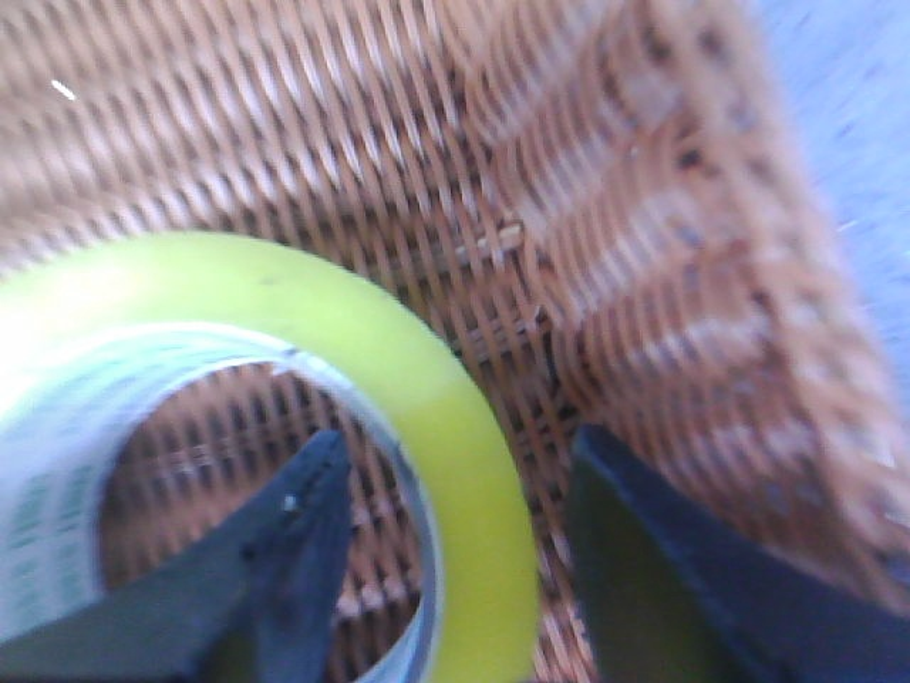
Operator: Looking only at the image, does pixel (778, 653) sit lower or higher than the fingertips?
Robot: lower
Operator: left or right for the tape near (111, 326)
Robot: left
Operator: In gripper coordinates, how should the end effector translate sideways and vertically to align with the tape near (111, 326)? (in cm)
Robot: 5.3 cm to the left and 3.1 cm up
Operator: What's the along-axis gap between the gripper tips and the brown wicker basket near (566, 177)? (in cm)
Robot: approximately 5.3 cm
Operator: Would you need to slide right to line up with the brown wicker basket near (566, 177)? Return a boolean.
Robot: true
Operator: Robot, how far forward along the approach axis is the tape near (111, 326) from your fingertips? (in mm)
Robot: approximately 5 mm
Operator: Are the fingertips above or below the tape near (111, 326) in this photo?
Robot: below
